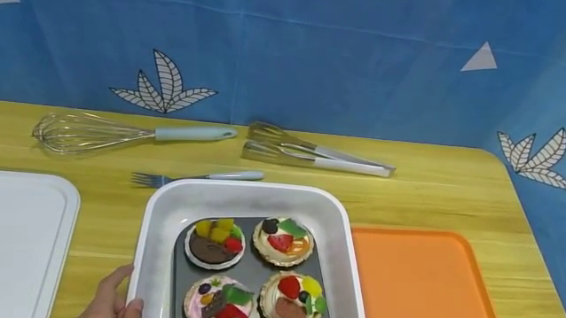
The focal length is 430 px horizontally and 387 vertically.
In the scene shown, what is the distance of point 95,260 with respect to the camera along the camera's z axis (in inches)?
20.67

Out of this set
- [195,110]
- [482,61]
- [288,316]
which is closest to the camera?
[288,316]

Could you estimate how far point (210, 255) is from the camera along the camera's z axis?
0.496m

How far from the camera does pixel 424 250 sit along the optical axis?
0.614 m

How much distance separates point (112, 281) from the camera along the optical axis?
41.6cm

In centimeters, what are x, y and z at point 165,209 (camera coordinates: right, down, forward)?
(-14.8, 7.1, 54.0)

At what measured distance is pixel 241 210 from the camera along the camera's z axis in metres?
0.598

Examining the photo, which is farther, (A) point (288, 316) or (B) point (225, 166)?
(B) point (225, 166)

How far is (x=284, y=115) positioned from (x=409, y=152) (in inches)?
8.73

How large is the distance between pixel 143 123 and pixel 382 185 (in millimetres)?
388

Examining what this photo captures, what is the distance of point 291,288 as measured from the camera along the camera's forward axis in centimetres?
47.9

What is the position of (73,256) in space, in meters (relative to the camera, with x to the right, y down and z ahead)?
(-0.257, 0.133, 0.523)

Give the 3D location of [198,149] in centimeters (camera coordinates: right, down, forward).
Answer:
(-12.9, -1.5, 65.4)

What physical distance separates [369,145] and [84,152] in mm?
438

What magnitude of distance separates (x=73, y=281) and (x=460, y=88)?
0.607 m

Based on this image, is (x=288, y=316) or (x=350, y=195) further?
(x=350, y=195)

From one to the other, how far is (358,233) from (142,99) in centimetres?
39.5

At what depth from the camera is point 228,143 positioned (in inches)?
26.60

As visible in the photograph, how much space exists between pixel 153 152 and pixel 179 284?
0.768ft

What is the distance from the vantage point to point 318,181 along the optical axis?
2.183ft

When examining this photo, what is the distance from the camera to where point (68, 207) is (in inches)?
21.88

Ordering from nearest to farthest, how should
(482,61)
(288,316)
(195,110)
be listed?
1. (288,316)
2. (482,61)
3. (195,110)
